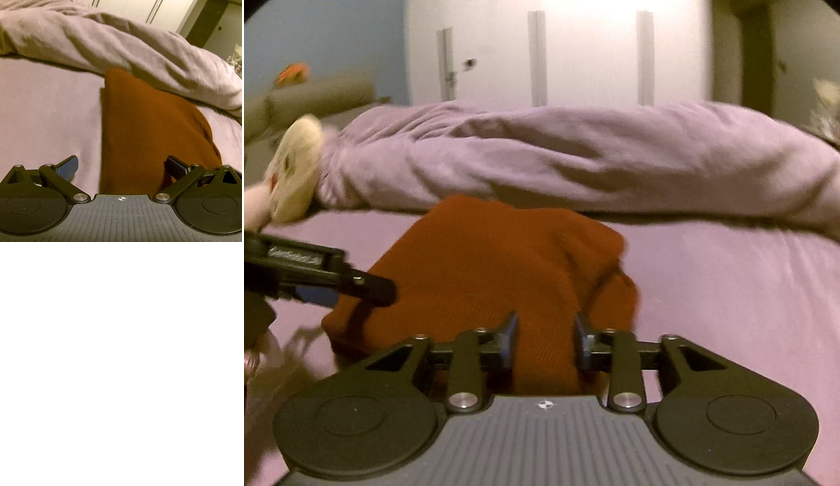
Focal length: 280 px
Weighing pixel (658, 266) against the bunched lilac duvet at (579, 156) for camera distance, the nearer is pixel (658, 266).
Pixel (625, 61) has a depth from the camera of 1622 mm.
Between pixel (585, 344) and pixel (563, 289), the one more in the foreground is pixel (585, 344).
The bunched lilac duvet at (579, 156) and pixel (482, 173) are 150 mm apart.
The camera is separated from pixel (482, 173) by 408 mm.
